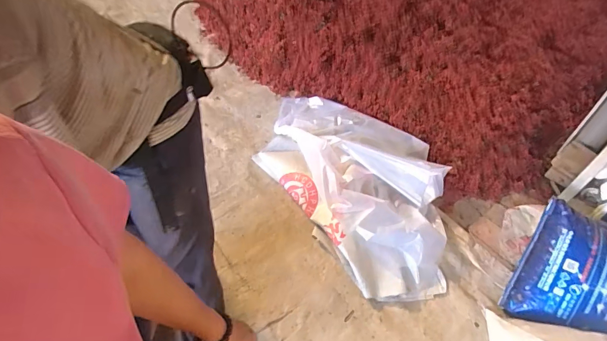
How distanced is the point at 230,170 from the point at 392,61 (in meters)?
1.08

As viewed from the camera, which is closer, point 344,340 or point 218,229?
point 344,340

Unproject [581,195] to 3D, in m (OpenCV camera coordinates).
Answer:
(1.044, 0.094, 1.384)

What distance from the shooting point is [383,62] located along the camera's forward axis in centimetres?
205.1

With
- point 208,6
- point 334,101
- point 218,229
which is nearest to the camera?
point 218,229

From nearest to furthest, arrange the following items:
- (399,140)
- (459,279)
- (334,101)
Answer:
(459,279) → (399,140) → (334,101)

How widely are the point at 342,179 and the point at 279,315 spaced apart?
0.59 meters

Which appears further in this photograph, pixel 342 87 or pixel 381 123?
pixel 342 87

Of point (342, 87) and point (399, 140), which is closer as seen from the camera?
point (399, 140)

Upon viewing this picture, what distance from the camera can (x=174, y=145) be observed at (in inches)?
30.00

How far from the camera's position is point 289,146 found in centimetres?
176.0

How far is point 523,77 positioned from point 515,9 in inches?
21.52

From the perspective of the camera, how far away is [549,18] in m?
2.06

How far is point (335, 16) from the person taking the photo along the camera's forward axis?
2.22 metres

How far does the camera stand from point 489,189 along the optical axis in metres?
1.61

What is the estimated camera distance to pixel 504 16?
6.902 ft

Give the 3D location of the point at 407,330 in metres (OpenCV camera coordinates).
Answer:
(0.358, 0.548, 1.262)

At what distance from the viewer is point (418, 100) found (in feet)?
5.97

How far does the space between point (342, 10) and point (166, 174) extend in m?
1.84

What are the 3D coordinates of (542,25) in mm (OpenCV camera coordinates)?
(1312, -796, 2021)

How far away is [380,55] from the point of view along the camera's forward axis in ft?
6.80

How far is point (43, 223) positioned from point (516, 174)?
5.895 feet

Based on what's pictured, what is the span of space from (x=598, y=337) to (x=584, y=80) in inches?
53.94
